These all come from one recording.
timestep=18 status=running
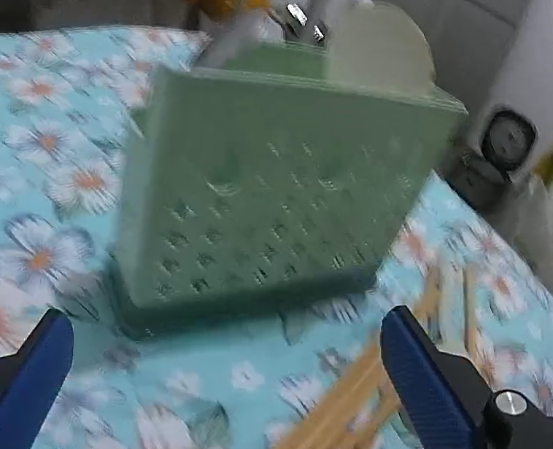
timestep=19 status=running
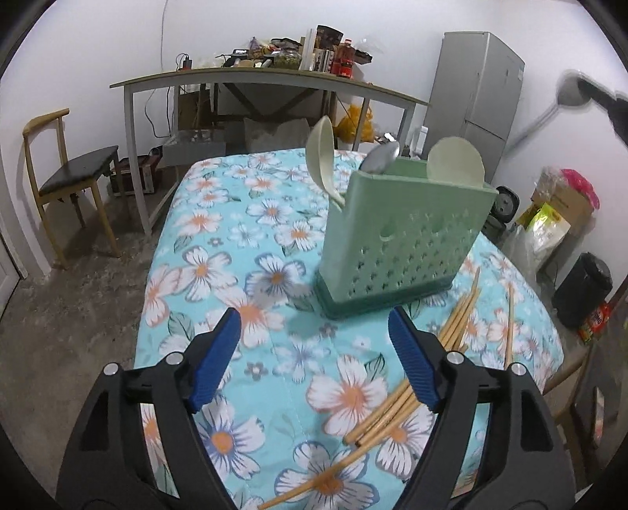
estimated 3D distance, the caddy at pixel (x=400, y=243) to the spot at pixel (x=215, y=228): 8.7 inches.
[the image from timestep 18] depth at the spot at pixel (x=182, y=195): 7.0 inches.
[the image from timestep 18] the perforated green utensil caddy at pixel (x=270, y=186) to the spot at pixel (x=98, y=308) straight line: 4.3 inches.
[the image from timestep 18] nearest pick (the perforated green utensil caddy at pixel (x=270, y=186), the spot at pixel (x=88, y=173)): The perforated green utensil caddy at pixel (x=270, y=186).
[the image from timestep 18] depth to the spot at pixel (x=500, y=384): 10.6 inches.
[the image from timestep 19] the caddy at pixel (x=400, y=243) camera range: 7.6 inches.
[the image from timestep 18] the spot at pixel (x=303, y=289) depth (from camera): 10.5 inches.
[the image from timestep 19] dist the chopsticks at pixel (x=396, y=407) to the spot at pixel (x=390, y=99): 35.9 inches.
